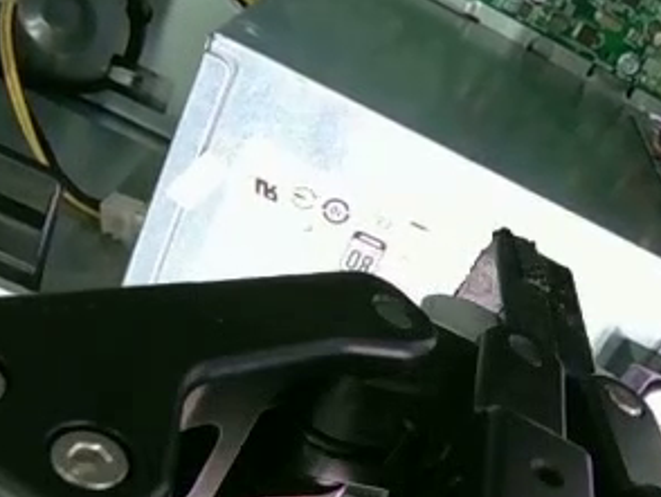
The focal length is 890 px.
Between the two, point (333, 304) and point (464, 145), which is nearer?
point (333, 304)

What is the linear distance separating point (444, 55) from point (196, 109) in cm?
9.8

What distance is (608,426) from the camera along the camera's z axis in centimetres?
10.7

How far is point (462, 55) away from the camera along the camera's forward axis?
29.0 centimetres

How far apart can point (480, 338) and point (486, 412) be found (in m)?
0.023

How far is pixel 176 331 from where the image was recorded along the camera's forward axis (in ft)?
0.310

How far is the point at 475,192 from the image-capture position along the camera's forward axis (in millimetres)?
209

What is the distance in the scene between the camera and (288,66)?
20.5cm

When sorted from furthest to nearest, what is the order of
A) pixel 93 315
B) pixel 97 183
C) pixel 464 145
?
pixel 97 183 → pixel 464 145 → pixel 93 315

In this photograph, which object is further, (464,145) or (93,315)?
(464,145)

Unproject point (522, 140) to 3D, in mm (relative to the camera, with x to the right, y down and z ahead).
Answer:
(52, -29, 238)

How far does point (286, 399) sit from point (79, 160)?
0.832 feet

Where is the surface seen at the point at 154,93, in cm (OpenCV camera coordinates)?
(-6.8, -6.0, 37.2)

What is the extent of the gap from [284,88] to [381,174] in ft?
0.094

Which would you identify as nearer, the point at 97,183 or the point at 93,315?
the point at 93,315

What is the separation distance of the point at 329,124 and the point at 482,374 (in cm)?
11.1

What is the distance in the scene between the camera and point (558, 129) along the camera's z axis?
263 millimetres

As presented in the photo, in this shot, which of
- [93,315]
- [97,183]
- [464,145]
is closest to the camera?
[93,315]

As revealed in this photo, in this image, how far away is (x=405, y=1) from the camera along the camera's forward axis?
1.047ft

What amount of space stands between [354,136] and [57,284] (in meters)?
0.094

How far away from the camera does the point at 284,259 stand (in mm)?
224

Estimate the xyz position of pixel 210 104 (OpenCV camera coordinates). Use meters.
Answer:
(-0.026, -0.032, 0.210)

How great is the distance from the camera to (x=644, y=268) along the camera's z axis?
20.9 centimetres
